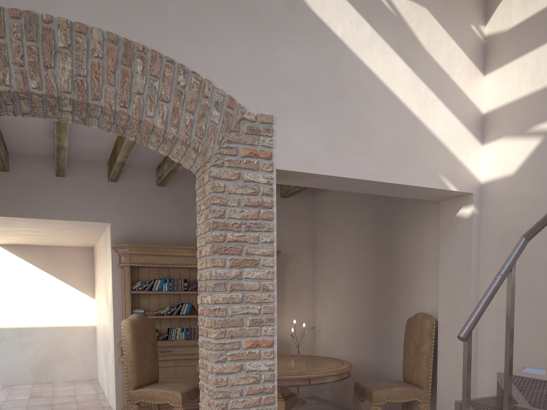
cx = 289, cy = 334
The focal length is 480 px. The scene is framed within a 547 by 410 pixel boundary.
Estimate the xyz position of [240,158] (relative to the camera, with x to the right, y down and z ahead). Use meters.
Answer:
(-0.32, -1.14, 3.12)

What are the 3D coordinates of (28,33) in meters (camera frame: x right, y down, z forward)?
(-1.39, -1.60, 2.57)

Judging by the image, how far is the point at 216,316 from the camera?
10.2 feet

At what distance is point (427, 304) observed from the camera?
4.68 m

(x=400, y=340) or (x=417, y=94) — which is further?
(x=400, y=340)

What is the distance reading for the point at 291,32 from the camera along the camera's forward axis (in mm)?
3224

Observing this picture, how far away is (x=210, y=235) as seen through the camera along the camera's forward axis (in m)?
3.10

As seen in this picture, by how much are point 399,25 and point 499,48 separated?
2.89 feet

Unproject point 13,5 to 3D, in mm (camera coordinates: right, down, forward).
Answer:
(-1454, -1730, 2543)

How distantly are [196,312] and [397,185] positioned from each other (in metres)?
3.03

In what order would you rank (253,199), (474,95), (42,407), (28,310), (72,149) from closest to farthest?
(253,199), (474,95), (72,149), (42,407), (28,310)

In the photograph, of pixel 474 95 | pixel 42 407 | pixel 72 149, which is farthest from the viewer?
pixel 42 407

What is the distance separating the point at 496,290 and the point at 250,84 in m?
2.01

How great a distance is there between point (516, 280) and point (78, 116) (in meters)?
3.28

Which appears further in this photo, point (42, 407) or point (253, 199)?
point (42, 407)

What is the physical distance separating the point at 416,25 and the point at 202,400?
322cm

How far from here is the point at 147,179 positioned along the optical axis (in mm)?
5665

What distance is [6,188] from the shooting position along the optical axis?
199 inches

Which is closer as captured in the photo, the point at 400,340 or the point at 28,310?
the point at 400,340

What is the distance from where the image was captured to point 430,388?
4.48 meters

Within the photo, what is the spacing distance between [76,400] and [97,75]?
4857 mm

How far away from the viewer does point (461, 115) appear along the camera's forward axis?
3902mm

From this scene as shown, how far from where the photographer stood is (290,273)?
6.54 meters
